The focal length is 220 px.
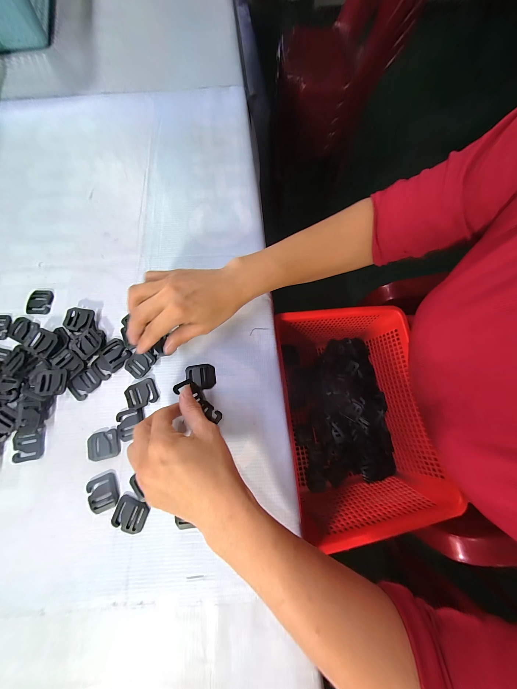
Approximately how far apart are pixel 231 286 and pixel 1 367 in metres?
0.304

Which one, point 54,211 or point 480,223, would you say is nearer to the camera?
point 480,223

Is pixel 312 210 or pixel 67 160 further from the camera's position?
pixel 312 210

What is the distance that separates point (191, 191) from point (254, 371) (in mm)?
298

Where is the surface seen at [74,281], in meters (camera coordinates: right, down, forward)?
(-0.260, -0.089, 0.314)

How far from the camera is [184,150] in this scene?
37.0 cm

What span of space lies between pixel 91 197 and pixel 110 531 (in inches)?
18.07

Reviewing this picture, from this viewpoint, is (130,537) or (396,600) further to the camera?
(130,537)

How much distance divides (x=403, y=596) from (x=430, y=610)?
20 millimetres

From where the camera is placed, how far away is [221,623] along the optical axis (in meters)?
0.222

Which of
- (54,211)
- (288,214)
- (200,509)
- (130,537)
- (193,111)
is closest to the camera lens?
(200,509)

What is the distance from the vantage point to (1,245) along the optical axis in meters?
0.331

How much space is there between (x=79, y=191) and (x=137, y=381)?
0.329 m

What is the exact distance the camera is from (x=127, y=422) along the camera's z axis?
26.4 centimetres

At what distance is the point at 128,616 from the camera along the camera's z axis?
218 millimetres

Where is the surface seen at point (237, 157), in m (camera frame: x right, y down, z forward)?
(-0.034, -0.305, 0.362)

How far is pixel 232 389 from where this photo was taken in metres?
0.276

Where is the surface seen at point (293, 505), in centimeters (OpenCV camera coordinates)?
(3.9, 17.8, 24.6)

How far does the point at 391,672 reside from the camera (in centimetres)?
14.4

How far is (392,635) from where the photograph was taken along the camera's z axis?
0.157m

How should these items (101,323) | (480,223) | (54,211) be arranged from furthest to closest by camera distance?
(54,211) > (101,323) > (480,223)

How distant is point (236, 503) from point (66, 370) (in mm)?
260

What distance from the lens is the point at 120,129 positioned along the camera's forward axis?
374 millimetres
